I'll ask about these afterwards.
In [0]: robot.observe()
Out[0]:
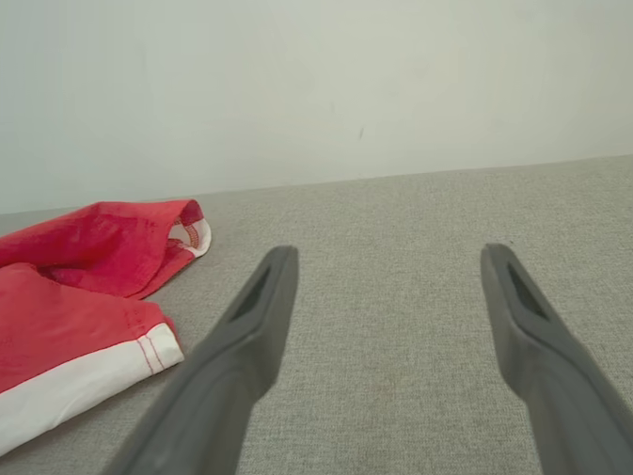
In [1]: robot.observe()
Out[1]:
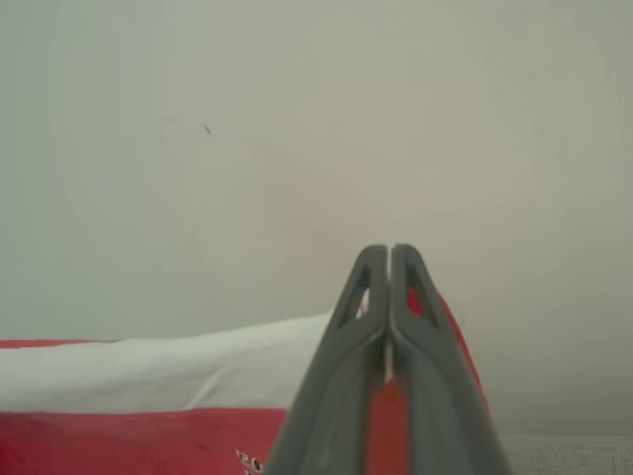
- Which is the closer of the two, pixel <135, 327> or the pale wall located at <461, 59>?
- The pale wall located at <461, 59>.
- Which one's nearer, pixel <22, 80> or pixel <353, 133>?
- Pixel <353, 133>.
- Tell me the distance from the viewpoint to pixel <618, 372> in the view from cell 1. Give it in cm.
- About 39.5 centimetres.
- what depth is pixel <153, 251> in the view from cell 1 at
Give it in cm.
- About 49.0 centimetres.
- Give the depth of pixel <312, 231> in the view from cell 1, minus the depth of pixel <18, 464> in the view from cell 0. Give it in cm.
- 17.3 centimetres.
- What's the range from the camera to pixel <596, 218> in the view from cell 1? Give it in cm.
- About 32.6 centimetres.
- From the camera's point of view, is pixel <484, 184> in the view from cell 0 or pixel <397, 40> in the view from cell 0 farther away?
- Pixel <397, 40> in the view from cell 0.
